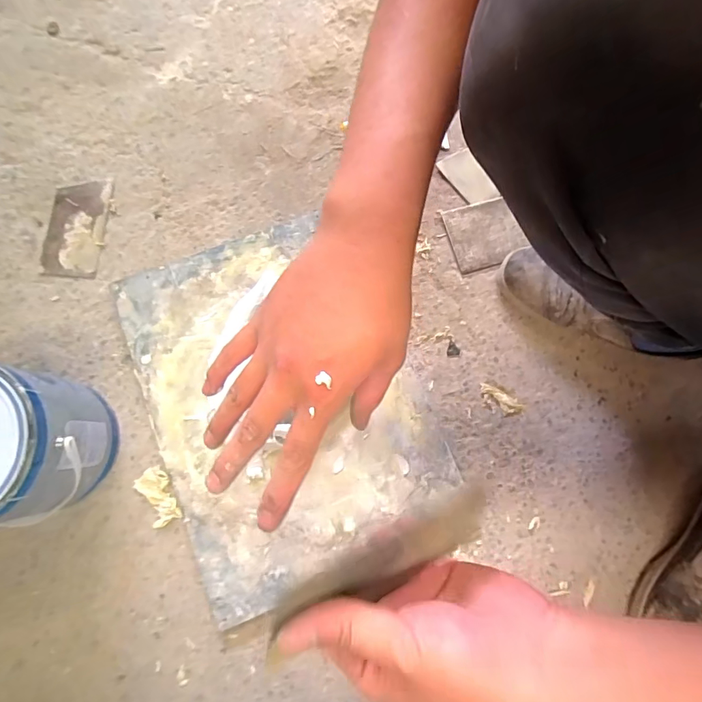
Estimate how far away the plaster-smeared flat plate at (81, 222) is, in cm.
59.6
